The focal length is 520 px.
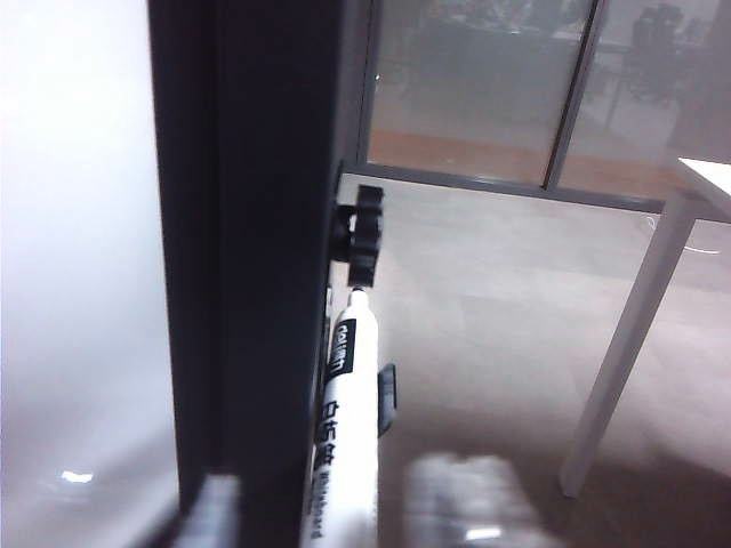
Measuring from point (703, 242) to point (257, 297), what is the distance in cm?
278.0

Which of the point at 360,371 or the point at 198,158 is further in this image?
the point at 360,371

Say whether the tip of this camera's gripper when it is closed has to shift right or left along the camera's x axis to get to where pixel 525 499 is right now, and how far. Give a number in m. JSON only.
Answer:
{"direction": "right", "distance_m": 0.323}

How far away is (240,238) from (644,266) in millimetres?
946

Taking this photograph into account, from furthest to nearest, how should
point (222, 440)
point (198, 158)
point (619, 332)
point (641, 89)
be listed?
point (641, 89)
point (619, 332)
point (222, 440)
point (198, 158)

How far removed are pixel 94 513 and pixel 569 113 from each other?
2.641 meters

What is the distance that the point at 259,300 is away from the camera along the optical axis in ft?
0.351

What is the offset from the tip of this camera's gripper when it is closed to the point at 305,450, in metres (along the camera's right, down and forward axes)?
(-0.007, 0.006, 0.031)

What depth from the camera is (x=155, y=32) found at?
3.57 inches

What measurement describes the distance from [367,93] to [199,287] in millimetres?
2546

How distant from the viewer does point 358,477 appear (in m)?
0.117

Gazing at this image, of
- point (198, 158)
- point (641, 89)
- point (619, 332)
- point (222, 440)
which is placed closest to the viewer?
point (198, 158)

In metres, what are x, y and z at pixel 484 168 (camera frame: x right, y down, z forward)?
(0.571, -0.526, 2.629)

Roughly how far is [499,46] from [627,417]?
5.723 ft

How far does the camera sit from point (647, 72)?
235.8 centimetres

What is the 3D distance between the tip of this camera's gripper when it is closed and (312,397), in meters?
0.026

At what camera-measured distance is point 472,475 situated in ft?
3.609

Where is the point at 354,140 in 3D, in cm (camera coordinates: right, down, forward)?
(-8.7, -66.0, 260.7)

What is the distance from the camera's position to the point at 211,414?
123 millimetres

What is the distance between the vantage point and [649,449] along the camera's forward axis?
47.92 inches

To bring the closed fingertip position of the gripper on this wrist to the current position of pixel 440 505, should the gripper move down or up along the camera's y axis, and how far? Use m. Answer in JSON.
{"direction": "down", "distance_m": 0.428}

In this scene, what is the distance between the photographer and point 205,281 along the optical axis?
10.9 centimetres

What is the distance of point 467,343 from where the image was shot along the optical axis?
150.3 centimetres

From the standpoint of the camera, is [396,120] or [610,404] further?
[396,120]

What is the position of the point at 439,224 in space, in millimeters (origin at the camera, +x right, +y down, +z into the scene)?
(290, -208, 2239)
